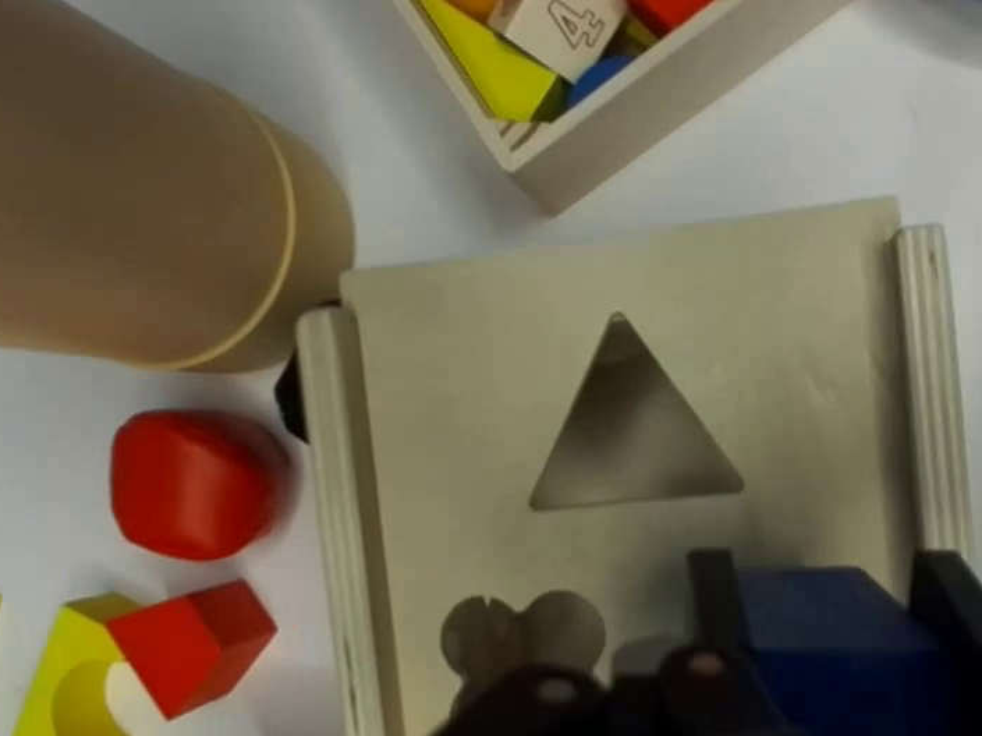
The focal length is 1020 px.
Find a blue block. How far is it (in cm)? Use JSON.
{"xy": [853, 671], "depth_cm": 14.3}
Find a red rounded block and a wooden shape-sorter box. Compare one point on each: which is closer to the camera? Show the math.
Red rounded block: pixel (202, 464), depth ≈ 33.3 cm
Wooden shape-sorter box: pixel (599, 409), depth ≈ 22.7 cm
Depths: 22.7 < 33.3
Closer to the camera: wooden shape-sorter box
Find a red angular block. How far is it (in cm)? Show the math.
Position in the image: (190, 639)
Edges: (137, 673), (266, 609)
Apparent span = √((266 − 137)² + (673 − 609)²) = 144 px
Actual span ≈ 4.7 cm
Distance from the camera = focal length × actual span / apparent span = 1020 × 4.7 / 144 = 33.3 cm
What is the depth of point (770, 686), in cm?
14.6
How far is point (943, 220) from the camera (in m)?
0.34
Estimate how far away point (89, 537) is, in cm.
38.3
